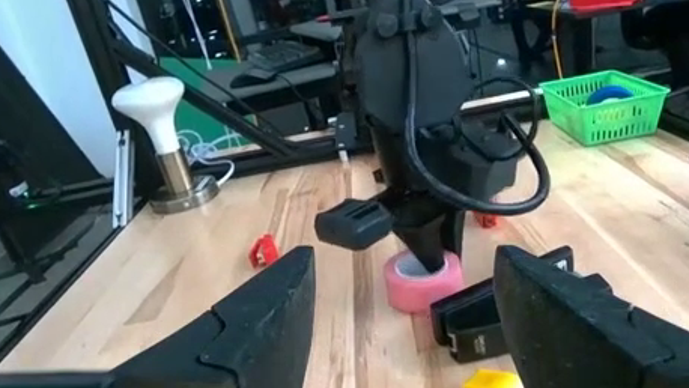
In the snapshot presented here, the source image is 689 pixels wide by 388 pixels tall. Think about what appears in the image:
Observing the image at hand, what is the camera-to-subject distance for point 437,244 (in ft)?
1.213

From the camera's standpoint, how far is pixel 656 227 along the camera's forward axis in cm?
41.2

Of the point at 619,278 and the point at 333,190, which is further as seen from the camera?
the point at 333,190

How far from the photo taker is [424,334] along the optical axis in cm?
35.6

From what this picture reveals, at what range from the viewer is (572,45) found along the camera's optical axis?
8.060ft

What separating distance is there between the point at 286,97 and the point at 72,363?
0.835m

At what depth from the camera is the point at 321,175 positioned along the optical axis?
2.335ft

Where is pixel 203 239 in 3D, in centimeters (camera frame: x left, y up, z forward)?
(16.6, -5.4, 58.8)

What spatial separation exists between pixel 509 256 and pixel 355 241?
0.757 ft

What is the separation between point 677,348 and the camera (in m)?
0.061

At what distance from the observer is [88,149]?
2.670 m

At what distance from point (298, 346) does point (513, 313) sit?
4.1 cm

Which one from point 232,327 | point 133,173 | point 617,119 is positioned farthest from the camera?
point 133,173

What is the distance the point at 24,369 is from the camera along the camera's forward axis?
425 mm

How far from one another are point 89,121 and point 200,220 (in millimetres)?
2328

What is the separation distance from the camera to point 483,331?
0.308 meters

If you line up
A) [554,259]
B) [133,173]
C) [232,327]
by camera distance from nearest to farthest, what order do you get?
[232,327]
[554,259]
[133,173]

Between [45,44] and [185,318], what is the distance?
255.5cm

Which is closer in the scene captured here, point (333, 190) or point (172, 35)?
point (333, 190)

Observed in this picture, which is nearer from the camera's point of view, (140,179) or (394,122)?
(394,122)

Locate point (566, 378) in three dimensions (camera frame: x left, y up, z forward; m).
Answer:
(-0.035, -0.029, 0.075)

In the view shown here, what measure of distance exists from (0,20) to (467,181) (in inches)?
109.41

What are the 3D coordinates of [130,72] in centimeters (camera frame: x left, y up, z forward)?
(30.7, 17.4, 71.0)
